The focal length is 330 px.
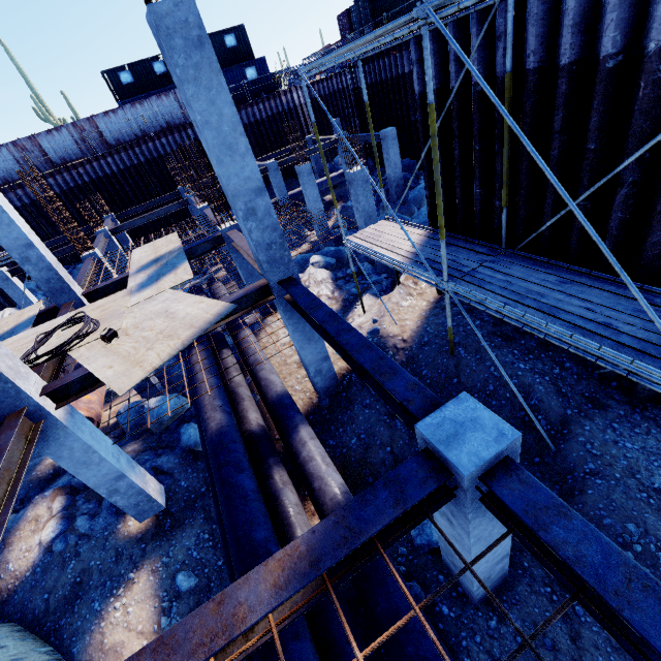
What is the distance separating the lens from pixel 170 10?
4.28 m

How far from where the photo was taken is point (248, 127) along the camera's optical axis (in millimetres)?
26516

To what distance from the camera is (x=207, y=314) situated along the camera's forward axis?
20.5 feet

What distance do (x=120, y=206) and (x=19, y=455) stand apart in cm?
2546

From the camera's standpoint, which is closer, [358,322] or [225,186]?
[225,186]

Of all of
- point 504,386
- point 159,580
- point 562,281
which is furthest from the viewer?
point 159,580

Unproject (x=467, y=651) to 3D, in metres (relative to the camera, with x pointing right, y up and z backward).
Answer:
(1.75, -4.10, -4.22)

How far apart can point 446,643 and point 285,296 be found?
19.4 feet

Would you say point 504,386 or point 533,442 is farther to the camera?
point 504,386

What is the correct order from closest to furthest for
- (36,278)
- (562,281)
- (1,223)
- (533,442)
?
1. (562,281)
2. (533,442)
3. (1,223)
4. (36,278)

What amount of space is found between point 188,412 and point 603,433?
10.6 meters

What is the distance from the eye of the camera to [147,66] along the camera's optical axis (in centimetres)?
2777

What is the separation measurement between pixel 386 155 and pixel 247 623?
63.2 feet

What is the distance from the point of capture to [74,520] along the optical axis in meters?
8.23

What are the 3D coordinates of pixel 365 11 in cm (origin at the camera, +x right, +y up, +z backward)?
(364, 3350, -3475)

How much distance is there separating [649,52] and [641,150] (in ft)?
3.32

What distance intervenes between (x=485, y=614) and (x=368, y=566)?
1.66 meters

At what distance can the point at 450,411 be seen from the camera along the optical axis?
302cm

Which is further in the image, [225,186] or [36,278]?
[36,278]

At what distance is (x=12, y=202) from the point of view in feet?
73.2

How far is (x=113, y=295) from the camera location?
8.45 metres

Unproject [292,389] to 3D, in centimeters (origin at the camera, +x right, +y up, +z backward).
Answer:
(-106, -167, -927)

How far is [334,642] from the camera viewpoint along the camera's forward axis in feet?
13.6
